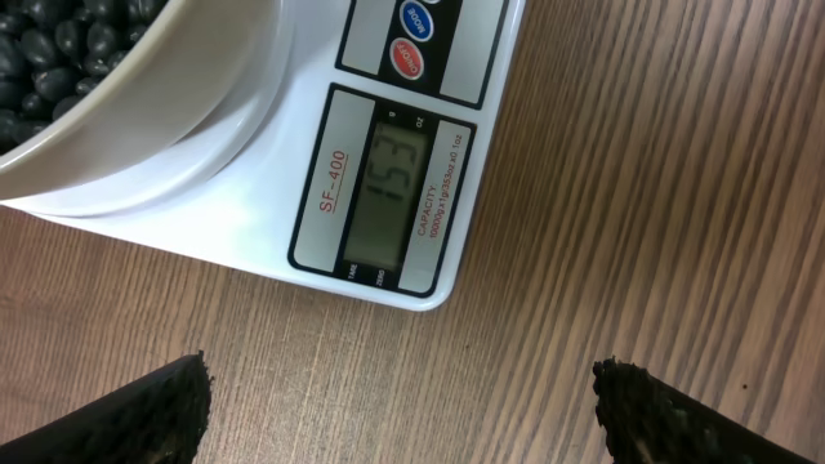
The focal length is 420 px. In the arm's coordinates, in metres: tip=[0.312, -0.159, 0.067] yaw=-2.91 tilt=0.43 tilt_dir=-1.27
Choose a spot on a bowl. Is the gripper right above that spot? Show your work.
Bowl: at (168, 85)
Spot straight below the gripper: (417, 309)
Error right in the image ~ -0.047 m
Error up in the image ~ 0.062 m
Image right, in the arm's axes = (cos(yaw), sin(yaw)) = (cos(-2.91), sin(-2.91)) = (-0.973, -0.230)
Image up, in the arm's axes = (-sin(yaw), cos(yaw)) = (0.230, -0.973)
Move = error right * image right + error up * image up = -0.047 * (-0.973, -0.230) + 0.062 * (0.230, -0.973) = (0.060, -0.050) m
Goal = tip + move = (0.312, -0.159) + (0.060, -0.050) = (0.372, -0.209) m
Distance to move = sqrt(0.060**2 + (-0.050)**2) = 0.078 m
Lined up (within 0.02 m)? 0.078 >= 0.02, so no
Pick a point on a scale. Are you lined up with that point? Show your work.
Scale: at (313, 191)
Spot straight below the gripper: (417, 309)
Error right in the image ~ -0.037 m
Error up in the image ~ 0.047 m
Image right, in the arm's axes = (cos(yaw), sin(yaw)) = (cos(-2.91), sin(-2.91)) = (-0.973, -0.230)
Image up, in the arm's axes = (-sin(yaw), cos(yaw)) = (0.230, -0.973)
Move = error right * image right + error up * image up = -0.037 * (-0.973, -0.230) + 0.047 * (0.230, -0.973) = (0.047, -0.037) m
Goal = tip + move = (0.312, -0.159) + (0.047, -0.037) = (0.359, -0.196) m
Distance to move = sqrt(0.047**2 + (-0.037)**2) = 0.060 m
Lined up (within 0.02 m)? 0.060 >= 0.02, so no
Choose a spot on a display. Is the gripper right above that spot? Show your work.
Display: at (396, 160)
Spot straight below the gripper: (417, 309)
Error right in the image ~ -0.008 m
Error up in the image ~ 0.059 m
Image right, in the arm's axes = (cos(yaw), sin(yaw)) = (cos(-2.91), sin(-2.91)) = (-0.973, -0.230)
Image up, in the arm's axes = (-sin(yaw), cos(yaw)) = (0.230, -0.973)
Move = error right * image right + error up * image up = -0.008 * (-0.973, -0.230) + 0.059 * (0.230, -0.973) = (0.021, -0.056) m
Goal = tip + move = (0.312, -0.159) + (0.021, -0.056) = (0.333, -0.215) m
Distance to move = sqrt(0.021**2 + (-0.056)**2) = 0.060 m
Lined up (within 0.02 m)? 0.060 >= 0.02, so no
